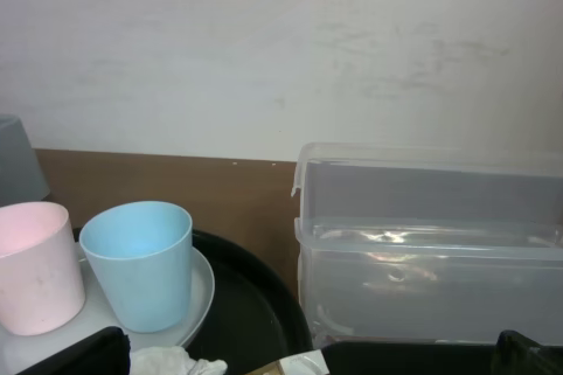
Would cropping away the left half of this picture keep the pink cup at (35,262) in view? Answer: No
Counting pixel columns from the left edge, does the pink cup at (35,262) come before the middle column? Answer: Yes
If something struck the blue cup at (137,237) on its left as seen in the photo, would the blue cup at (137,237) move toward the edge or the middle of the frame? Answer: The middle
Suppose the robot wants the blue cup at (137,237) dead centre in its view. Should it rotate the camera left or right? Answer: Left
